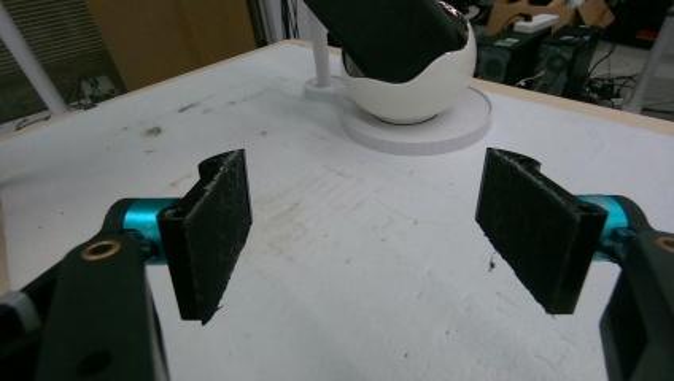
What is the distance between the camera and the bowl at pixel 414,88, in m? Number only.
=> 0.310
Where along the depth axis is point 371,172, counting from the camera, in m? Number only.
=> 0.326
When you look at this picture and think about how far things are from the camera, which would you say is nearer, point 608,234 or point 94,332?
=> point 94,332
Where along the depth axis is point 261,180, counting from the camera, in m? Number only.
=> 0.336
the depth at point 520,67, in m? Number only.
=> 1.462
